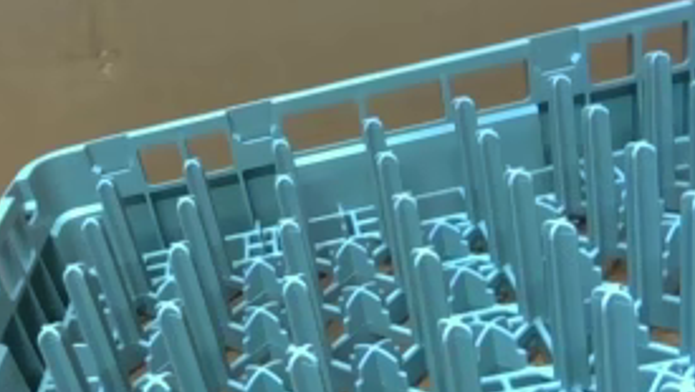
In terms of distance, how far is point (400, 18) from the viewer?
58.7 cm

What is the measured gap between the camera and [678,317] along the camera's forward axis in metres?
0.407

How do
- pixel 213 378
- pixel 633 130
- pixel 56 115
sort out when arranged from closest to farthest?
pixel 213 378 → pixel 633 130 → pixel 56 115

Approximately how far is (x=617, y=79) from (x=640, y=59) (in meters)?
0.016

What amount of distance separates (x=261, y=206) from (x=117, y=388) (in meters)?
0.168

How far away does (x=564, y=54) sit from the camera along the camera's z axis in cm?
51.7

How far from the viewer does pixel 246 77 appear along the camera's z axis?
0.592m

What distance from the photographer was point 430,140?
521 millimetres

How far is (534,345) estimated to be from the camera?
0.415m

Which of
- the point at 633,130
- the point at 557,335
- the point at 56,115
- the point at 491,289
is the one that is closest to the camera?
the point at 557,335

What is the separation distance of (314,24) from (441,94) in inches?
4.08

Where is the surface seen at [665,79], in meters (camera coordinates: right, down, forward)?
(0.178, -0.065, 0.505)

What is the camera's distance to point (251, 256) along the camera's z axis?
1.686ft

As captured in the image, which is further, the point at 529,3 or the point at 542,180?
the point at 529,3

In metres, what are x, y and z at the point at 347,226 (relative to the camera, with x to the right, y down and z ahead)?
(-0.002, 0.019, 0.522)

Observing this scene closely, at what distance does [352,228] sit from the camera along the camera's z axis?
520 mm

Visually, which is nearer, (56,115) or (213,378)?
(213,378)

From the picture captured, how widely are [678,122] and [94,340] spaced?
0.363 m

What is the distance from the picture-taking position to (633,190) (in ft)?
1.316

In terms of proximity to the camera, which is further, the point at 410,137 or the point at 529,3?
the point at 529,3

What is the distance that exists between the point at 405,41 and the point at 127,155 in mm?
213

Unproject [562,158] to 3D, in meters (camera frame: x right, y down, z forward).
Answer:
(0.124, -0.022, 0.512)

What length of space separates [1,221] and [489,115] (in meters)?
0.295
